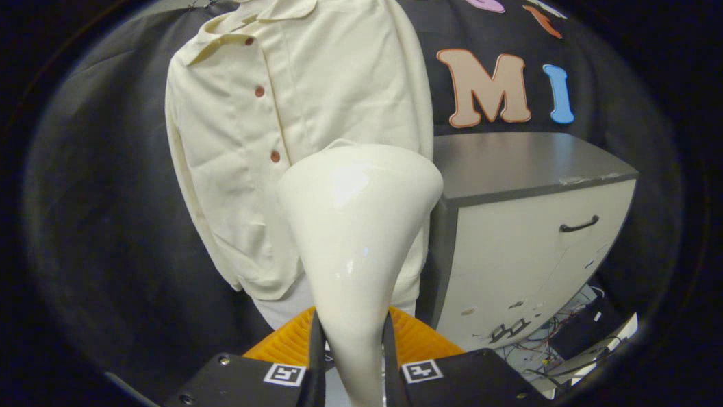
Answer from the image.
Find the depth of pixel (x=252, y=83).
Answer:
About 7.7 in.
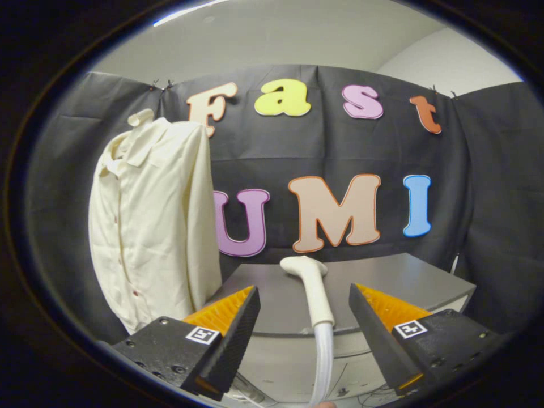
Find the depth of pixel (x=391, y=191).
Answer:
About 24.0 in.
